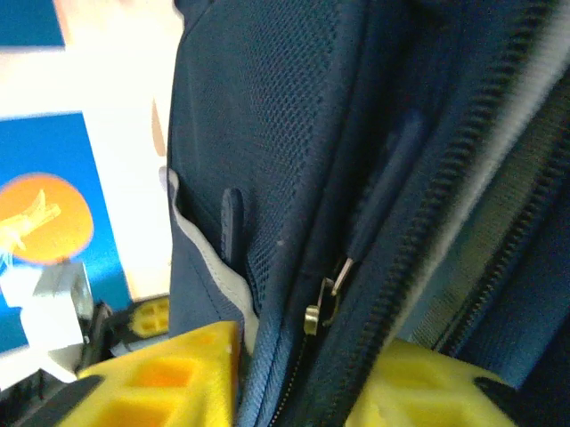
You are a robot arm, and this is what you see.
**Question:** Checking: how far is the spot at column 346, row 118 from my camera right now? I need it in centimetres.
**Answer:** 6.9

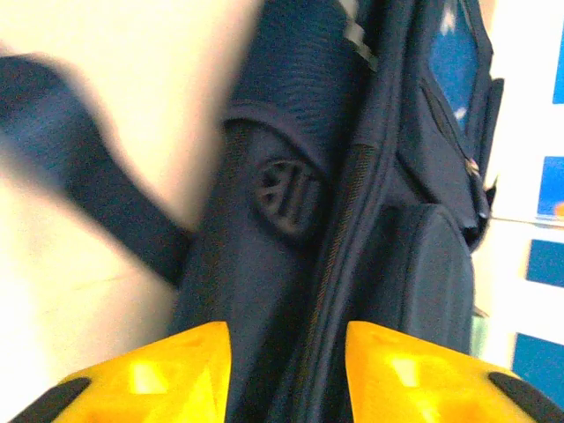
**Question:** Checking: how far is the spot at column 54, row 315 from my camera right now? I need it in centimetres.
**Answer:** 11.9

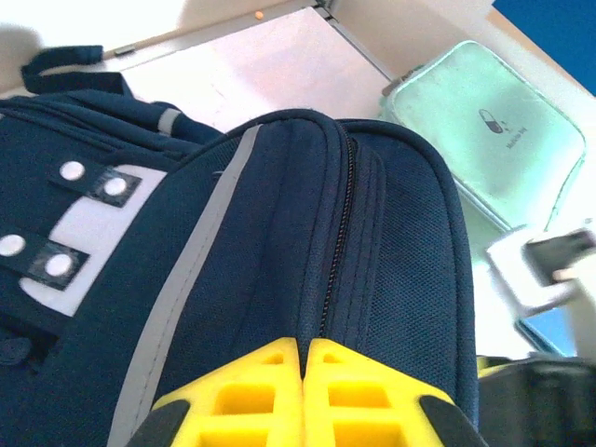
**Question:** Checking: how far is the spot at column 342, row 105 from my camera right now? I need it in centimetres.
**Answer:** 49.2

